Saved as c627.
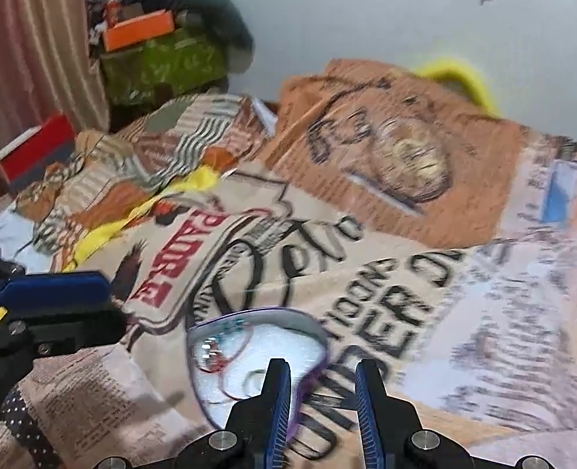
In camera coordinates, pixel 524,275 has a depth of 29.4 cm.
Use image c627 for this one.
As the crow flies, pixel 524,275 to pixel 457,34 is 110.6 cm.
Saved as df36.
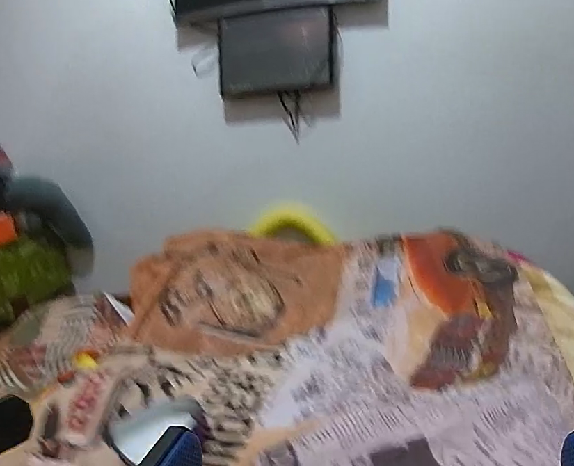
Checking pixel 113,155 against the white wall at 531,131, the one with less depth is the white wall at 531,131.
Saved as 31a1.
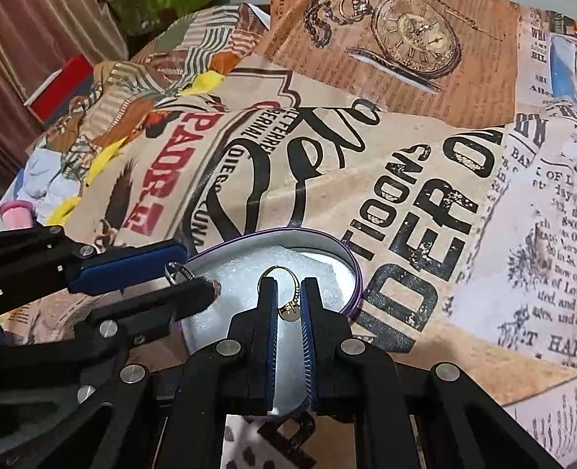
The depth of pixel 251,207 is 20.1 cm.
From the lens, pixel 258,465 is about 12.8 cm away.
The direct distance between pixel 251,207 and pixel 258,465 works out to 15.9 cm.
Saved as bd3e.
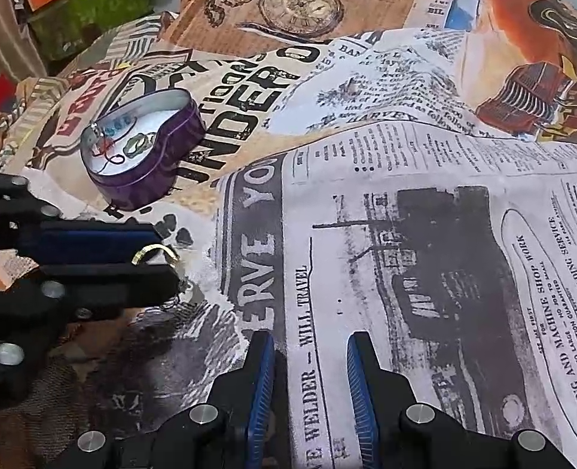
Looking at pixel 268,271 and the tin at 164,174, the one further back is the tin at 164,174.
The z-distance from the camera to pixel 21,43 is 124.4 cm.
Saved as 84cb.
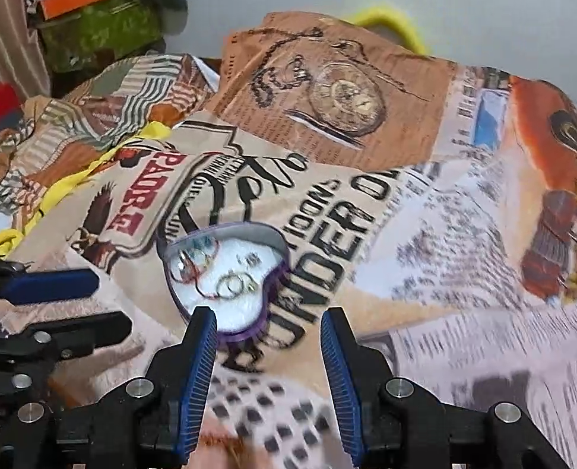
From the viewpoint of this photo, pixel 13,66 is 122.8 cm away.
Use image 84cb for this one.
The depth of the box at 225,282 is 27.8 cm.
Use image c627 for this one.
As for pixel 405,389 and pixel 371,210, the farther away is pixel 371,210.
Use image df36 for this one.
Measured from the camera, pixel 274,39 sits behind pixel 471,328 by 79.6 cm.
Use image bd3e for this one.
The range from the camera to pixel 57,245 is 12.1 cm.
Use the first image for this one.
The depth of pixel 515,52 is 93.9 cm.
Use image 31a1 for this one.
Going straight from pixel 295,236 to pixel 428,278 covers 8.0 cm.
